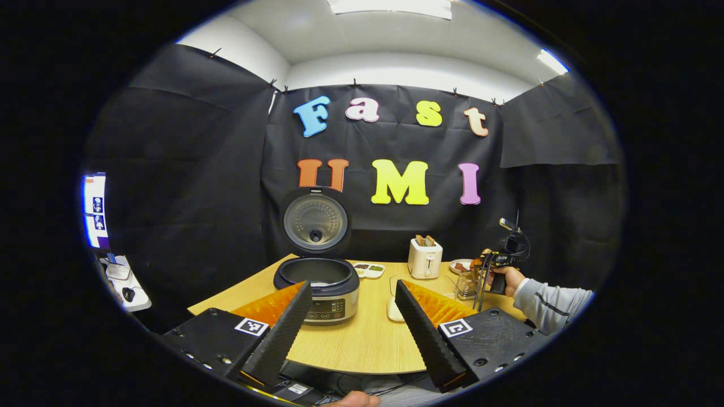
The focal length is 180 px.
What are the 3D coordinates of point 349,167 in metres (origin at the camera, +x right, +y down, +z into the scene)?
(-0.078, -0.260, 1.044)

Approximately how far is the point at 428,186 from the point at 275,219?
38.14 inches

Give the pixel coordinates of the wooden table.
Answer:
(362, 345)

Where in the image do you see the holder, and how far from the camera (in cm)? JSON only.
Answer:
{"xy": [467, 284], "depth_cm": 48.3}

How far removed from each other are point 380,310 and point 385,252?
576mm

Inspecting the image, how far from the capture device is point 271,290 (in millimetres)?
514

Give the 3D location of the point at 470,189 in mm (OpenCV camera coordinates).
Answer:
(675, -122, 982)

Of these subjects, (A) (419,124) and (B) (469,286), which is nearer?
(B) (469,286)

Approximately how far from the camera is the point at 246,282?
0.534 m

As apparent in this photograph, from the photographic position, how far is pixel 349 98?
3.425 ft

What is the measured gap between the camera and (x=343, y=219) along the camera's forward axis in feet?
1.746

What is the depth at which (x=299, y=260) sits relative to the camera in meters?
0.490

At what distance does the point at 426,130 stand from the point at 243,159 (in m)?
1.161

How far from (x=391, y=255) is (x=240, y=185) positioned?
1.009m

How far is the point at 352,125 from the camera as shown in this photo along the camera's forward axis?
104.6 centimetres

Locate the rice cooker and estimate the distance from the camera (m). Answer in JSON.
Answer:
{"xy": [317, 285], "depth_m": 0.357}

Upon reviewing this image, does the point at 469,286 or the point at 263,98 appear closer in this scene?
the point at 469,286

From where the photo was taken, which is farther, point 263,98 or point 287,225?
point 263,98

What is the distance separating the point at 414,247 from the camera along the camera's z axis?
2.411 feet

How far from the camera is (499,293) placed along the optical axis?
32.4 cm
